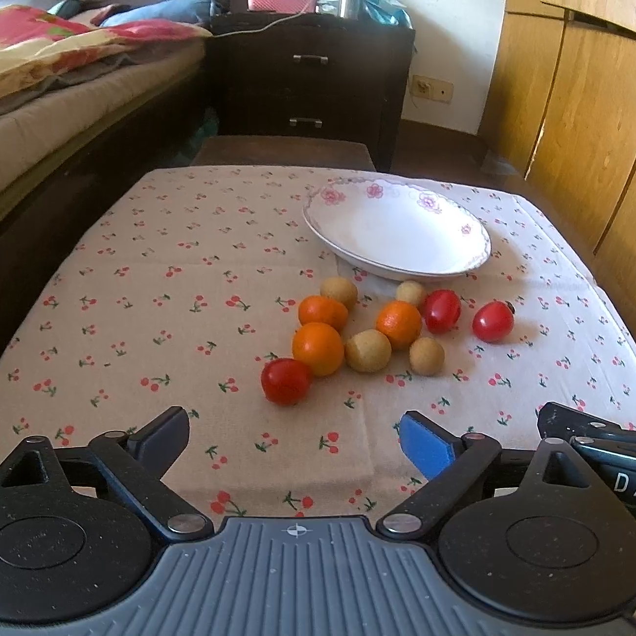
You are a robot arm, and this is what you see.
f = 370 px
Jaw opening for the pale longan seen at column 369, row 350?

The physical width of the pale longan seen at column 369, row 350 comes out to 30 millimeters.

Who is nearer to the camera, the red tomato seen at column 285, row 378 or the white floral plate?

The red tomato seen at column 285, row 378 and the white floral plate differ in depth, and the closer of them is the red tomato.

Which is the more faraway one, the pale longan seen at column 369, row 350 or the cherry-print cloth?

In terms of distance to the camera, between the pale longan seen at column 369, row 350 and the cherry-print cloth the larger belongs to the cherry-print cloth.

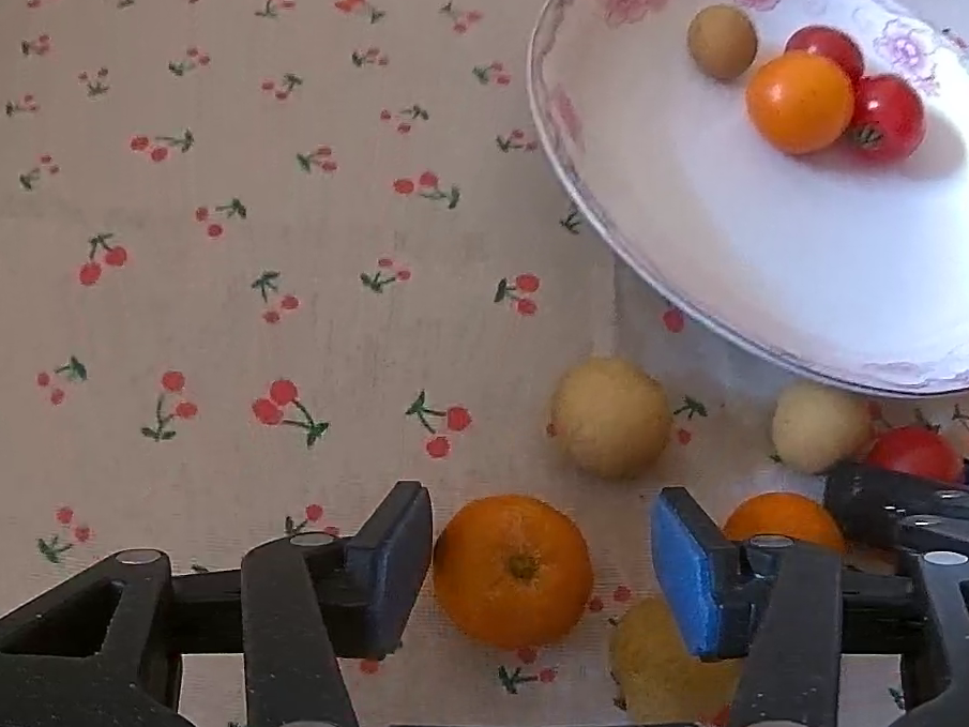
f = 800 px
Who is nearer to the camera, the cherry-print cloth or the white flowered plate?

The cherry-print cloth and the white flowered plate differ in depth, and the closer of them is the cherry-print cloth.

